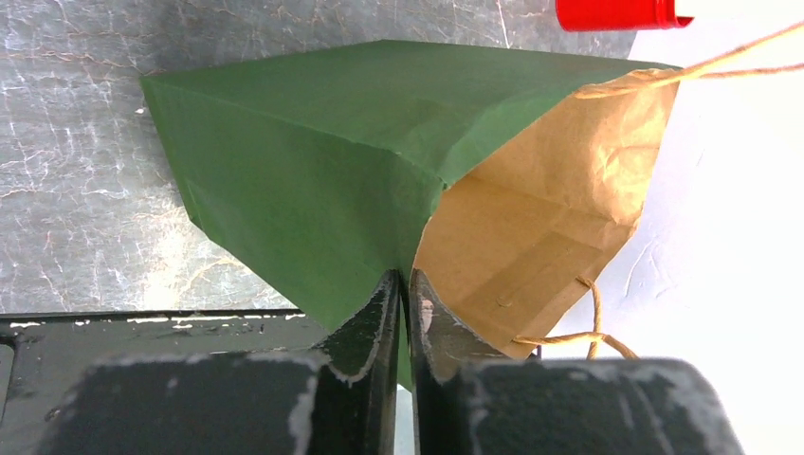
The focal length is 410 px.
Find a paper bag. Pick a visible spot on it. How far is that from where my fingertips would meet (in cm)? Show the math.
Where the fingertips would meet: at (403, 280), depth ≈ 14.9 cm
Paper bag: at (375, 156), depth ≈ 13.4 cm
Ahead = object depth - fingertip depth = 13.4 - 14.9 = -1.5 cm
Right of the fingertips ≈ -0.9 cm
Down from the fingertips ≈ -4.2 cm
Straight-line distance = sqrt(ahead^2 + right^2 + down^2) = sqrt((-1.5)^2 + (-0.9)^2 + (-4.2)^2) = 4.5 cm
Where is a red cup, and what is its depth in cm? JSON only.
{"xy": [624, 19], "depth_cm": 53.0}
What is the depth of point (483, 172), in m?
0.360
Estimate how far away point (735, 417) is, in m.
0.636
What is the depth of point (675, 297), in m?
0.707
